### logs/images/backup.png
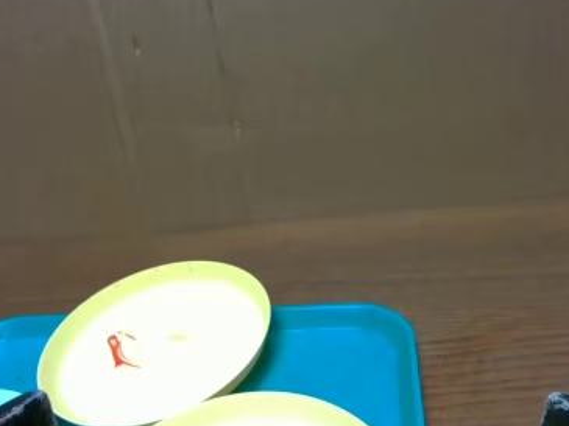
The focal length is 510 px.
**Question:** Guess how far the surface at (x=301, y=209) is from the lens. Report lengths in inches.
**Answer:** 25.5 in

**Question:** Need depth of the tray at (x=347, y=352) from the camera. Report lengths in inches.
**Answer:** 15.3 in

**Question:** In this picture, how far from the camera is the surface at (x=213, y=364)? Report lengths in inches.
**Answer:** 15.3 in

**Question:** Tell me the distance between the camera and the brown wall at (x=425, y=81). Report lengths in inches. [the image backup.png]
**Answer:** 22.3 in

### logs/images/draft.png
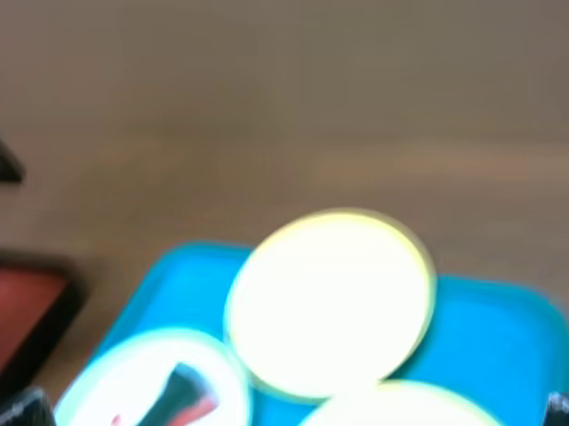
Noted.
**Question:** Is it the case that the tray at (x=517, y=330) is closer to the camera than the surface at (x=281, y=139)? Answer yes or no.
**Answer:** yes

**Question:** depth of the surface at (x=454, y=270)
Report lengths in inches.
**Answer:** 18.9 in

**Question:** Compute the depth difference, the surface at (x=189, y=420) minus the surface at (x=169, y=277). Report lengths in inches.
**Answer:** -5.4 in

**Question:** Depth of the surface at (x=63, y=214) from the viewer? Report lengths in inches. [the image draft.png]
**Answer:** 27.9 in

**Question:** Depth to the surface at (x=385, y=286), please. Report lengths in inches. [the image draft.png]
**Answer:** 18.3 in

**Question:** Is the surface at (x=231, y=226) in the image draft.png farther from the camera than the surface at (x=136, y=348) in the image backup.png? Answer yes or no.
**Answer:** yes

